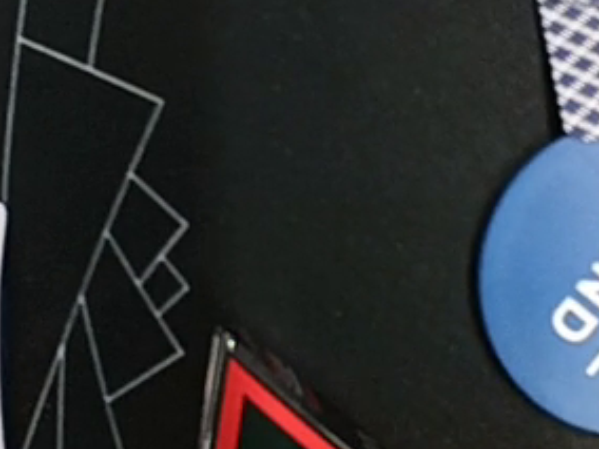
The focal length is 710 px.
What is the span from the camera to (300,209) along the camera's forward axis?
0.112m

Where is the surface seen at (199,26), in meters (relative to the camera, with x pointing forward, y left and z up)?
(0.117, 0.017, 0.033)

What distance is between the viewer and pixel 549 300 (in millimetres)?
100

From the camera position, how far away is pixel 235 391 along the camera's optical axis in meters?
0.095

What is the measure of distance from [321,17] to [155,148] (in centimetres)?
3.5

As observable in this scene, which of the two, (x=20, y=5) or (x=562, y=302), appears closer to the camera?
(x=562, y=302)

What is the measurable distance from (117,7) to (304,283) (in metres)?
0.059

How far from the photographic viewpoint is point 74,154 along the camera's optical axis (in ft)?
0.401

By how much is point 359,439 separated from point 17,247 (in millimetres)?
72

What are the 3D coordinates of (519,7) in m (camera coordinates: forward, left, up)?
(0.104, -0.034, 0.034)

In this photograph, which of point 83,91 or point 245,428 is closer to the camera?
point 245,428

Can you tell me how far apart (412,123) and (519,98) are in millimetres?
17

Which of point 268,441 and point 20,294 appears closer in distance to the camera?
point 268,441

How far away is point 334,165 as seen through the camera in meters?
0.111

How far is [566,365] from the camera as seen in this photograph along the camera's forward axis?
0.326 feet

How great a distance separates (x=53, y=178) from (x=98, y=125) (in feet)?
0.042

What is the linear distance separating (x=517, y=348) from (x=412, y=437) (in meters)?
0.022

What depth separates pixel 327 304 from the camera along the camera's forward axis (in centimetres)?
11.1

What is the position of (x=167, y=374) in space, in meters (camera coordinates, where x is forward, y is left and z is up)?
(0.118, 0.023, -0.025)

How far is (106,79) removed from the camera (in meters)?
0.121

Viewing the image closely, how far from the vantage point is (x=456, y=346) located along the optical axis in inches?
4.19
